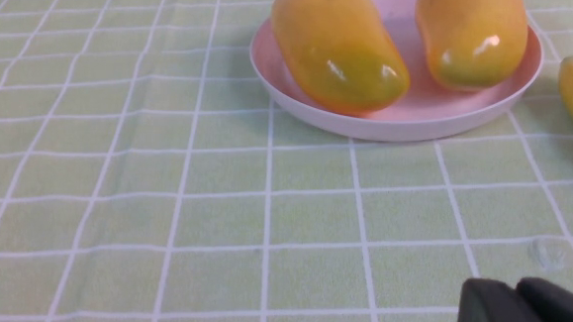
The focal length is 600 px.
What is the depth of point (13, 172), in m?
0.354
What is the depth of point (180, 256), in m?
0.294
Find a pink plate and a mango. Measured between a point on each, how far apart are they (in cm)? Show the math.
Pink plate: at (432, 112), depth: about 36.7 cm
Mango: at (342, 57), depth: about 33.5 cm
Offset across the image: about 6.4 cm
Depth offset = 36.7 - 33.5 = 3.2 cm
Straight-line distance = sqrt(offset across the image^2 + depth offset^2) = sqrt(6.4^2 + 3.2^2) = 7.2 cm
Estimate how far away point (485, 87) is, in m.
0.362
